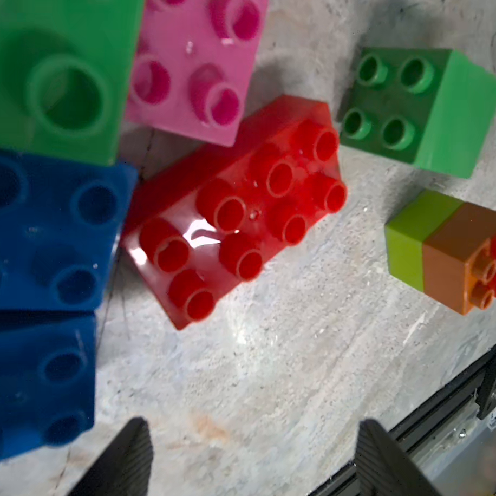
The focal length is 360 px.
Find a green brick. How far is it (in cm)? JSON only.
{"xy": [424, 96], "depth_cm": 11.1}
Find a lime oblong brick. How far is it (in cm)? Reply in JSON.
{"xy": [417, 222], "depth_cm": 16.7}
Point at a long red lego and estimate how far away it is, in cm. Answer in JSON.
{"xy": [236, 204], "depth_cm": 9.2}
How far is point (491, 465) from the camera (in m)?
0.522
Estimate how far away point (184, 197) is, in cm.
8.8
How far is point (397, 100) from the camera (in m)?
0.117
